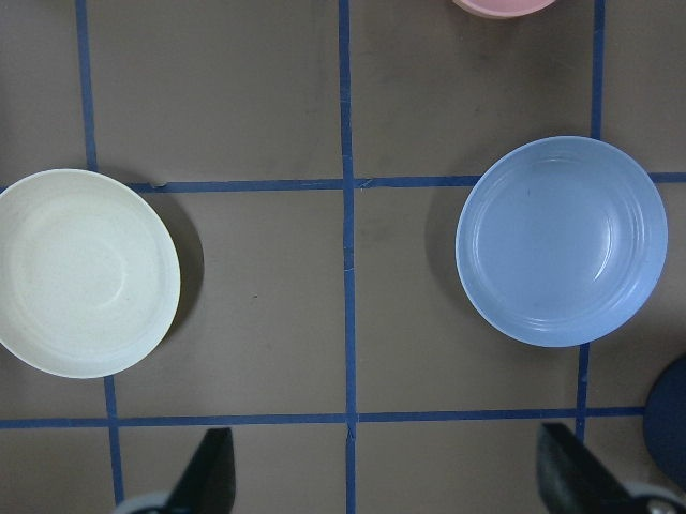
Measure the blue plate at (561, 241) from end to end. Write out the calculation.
True size: about 19.8 cm
Opposite edges: (513, 337), (609, 146)
Size in pixels = sqrt((609 - 513)^2 + (337 - 146)^2) = 214 px
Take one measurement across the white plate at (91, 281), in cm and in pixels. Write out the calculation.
True size: about 19.8 cm
Opposite edges: (90, 172), (90, 377)
Size in pixels = 377 - 172 = 205 px
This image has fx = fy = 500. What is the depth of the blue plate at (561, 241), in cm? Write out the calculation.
Depth = focal length * true size / size in pixels = 500 * 19.8 / 214 = 46.3 cm
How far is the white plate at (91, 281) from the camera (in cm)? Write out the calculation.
Depth = focal length * true size / size in pixels = 500 * 19.8 / 205 = 48.3 cm
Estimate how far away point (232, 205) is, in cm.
48.8
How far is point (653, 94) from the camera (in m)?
0.475
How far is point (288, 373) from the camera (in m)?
0.511
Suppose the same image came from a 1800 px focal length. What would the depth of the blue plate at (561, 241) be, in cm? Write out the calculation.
Depth = focal length * true size / size in pixels = 1800 * 19.8 / 214 = 166.5 cm
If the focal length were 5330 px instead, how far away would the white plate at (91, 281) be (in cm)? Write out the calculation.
Depth = focal length * true size / size in pixels = 5330 * 19.8 / 205 = 514.8 cm
